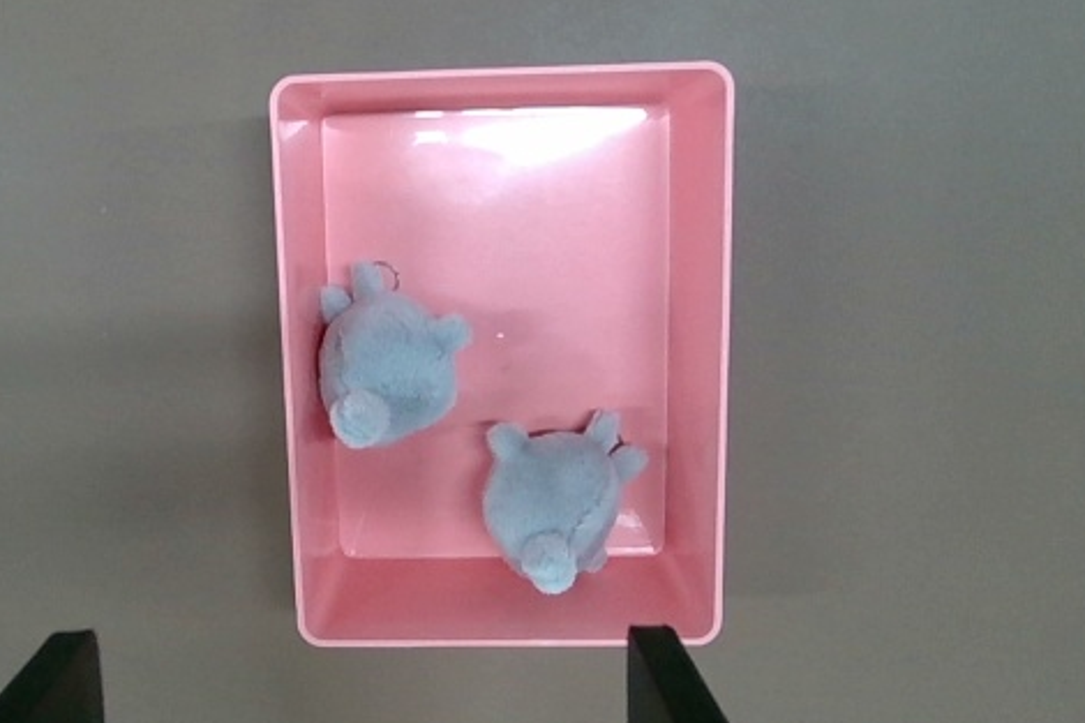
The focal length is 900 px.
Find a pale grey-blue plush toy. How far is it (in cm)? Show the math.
Location: (552, 488)
Endpoints: (559, 433), (576, 575)
Size in pixels = √((576 − 559)² + (575 − 433)²) = 143 px
True size ≈ 8.8 cm
Depth = focal length × true size / size in pixels = 900 × 8.8 / 143 = 55.4 cm
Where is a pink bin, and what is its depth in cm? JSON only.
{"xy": [548, 204], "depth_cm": 56.7}
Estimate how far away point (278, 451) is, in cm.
60.2
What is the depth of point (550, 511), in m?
0.523
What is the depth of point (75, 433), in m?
0.608
